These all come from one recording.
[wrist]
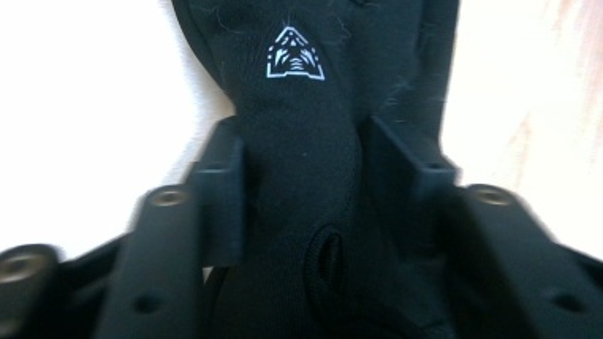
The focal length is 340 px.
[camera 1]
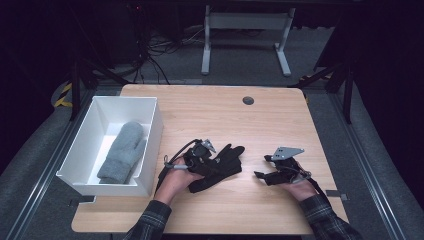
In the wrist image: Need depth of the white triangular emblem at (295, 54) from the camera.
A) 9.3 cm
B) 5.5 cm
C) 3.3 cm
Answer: A) 9.3 cm
